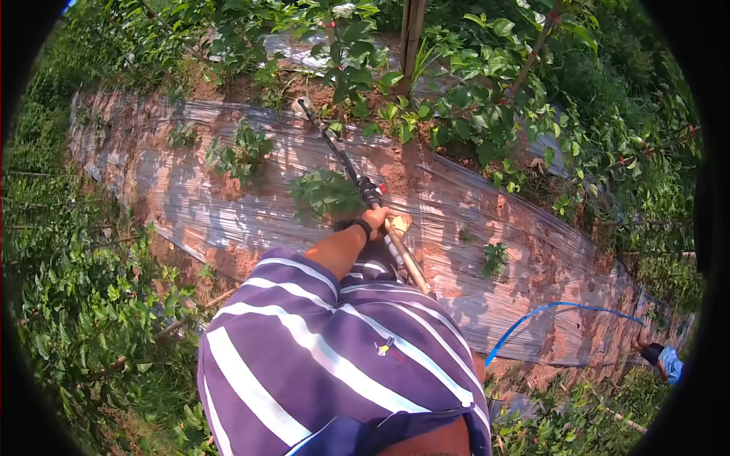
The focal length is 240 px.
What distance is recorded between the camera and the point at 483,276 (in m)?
1.16

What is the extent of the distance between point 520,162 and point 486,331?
1.07 meters

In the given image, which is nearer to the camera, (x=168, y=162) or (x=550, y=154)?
(x=550, y=154)

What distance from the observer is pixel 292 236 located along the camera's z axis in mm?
1292

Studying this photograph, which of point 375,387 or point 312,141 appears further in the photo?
point 312,141

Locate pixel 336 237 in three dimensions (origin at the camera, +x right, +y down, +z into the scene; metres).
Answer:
(-0.035, 0.033, 0.435)

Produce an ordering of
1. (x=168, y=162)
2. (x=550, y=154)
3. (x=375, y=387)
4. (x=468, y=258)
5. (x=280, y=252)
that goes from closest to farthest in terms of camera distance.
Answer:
(x=375, y=387) → (x=280, y=252) → (x=550, y=154) → (x=468, y=258) → (x=168, y=162)

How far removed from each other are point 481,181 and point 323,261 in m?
1.18

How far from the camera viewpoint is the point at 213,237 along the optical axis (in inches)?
50.98

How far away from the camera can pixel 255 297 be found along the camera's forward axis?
0.21 metres

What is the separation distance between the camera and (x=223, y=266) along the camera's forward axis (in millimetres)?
1304

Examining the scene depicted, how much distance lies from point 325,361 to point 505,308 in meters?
1.43

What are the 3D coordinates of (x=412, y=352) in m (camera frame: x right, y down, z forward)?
(0.057, 0.134, 0.206)

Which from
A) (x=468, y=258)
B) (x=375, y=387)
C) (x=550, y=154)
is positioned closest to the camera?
(x=375, y=387)

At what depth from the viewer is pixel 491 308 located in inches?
45.70

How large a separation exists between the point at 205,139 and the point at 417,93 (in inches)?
56.77

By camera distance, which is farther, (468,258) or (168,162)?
(168,162)

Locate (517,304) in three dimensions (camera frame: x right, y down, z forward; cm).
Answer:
(100.7, 52.5, 113.6)

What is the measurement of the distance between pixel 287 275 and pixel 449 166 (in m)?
1.19

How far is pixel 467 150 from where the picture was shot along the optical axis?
1240 millimetres

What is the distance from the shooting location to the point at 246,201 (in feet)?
4.32

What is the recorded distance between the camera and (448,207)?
1.24 metres

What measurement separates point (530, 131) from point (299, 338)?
3.191 feet
